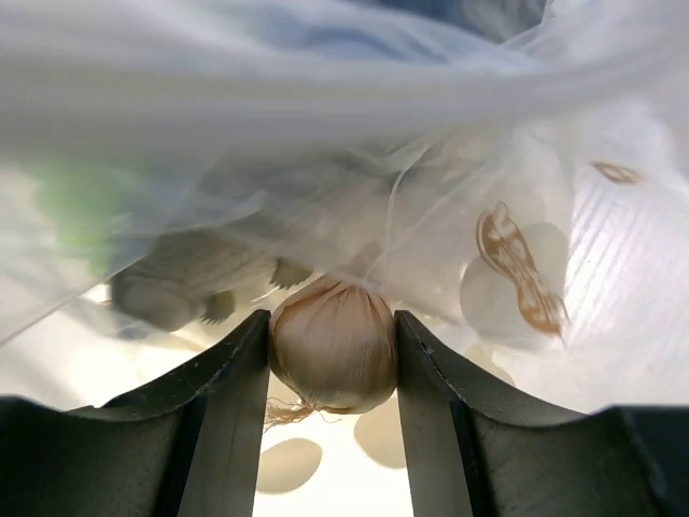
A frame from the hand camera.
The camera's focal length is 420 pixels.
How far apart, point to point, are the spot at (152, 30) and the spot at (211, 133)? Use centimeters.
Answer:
4.9
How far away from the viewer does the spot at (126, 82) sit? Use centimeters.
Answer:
17.2
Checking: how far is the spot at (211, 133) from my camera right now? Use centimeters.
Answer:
16.9
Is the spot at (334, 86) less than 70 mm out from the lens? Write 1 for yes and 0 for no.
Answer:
0
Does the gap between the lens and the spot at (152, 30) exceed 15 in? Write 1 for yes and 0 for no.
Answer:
0
